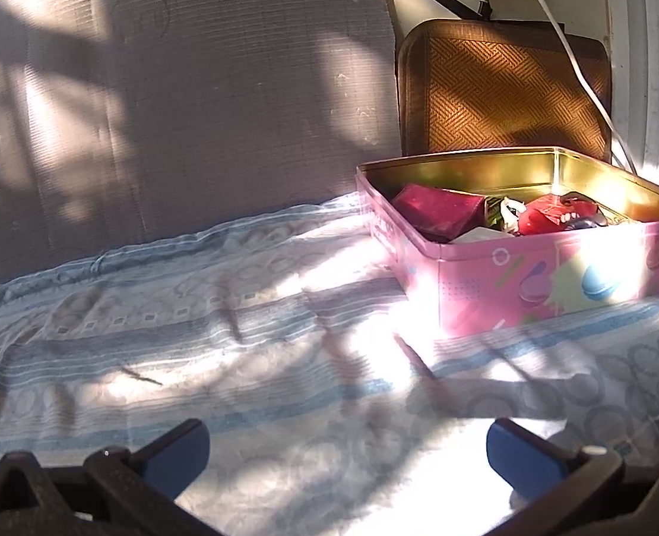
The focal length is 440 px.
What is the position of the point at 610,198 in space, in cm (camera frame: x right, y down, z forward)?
(35.8, -9.9, 48.1)

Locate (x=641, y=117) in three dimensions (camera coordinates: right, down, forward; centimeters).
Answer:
(51.0, -26.9, 57.0)

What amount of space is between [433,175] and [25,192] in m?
0.549

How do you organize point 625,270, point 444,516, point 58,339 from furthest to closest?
point 58,339 → point 625,270 → point 444,516

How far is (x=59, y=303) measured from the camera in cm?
44.2

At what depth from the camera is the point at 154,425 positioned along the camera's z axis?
25.7cm

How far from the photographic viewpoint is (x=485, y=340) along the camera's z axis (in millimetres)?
297

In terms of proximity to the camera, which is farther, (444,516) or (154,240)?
(154,240)

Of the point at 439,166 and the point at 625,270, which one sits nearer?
the point at 625,270

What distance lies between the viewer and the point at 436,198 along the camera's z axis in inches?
17.88

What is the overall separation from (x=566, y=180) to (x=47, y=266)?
75.0cm

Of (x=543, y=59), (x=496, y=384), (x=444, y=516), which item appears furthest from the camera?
(x=543, y=59)

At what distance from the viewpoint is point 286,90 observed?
51.2 cm

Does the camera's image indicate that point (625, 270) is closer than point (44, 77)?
Yes

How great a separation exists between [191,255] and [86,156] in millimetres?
193

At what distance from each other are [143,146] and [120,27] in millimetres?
158

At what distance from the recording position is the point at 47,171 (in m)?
0.479

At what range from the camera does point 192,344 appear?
340mm

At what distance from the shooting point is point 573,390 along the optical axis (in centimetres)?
23.4

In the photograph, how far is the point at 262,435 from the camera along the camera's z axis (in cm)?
24.1

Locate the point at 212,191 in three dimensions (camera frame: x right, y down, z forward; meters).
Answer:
(-0.148, -0.100, 0.545)

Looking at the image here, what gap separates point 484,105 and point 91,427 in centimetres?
57.1

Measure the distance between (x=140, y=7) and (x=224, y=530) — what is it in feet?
1.750
